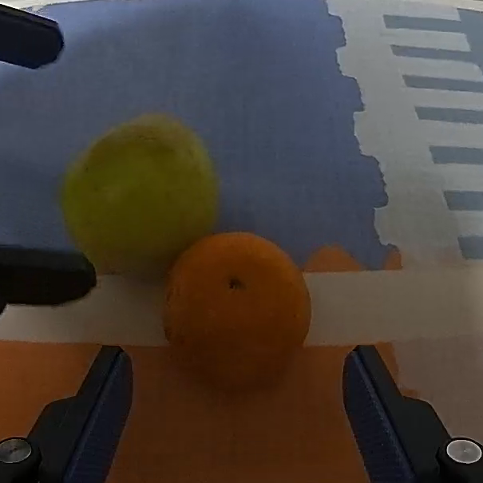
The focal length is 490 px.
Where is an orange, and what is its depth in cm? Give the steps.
Pixel: (236, 306)
Edge pixels: (237, 232), (237, 389)
Span in pixels = 389 - 232 = 157 px
True span ~ 4.2 cm
Distance from the camera = focal length * true span / span in pixels = 490 * 4.2 / 157 = 13.1 cm
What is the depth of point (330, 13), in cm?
25.3
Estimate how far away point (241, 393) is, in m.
0.137
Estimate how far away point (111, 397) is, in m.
0.098
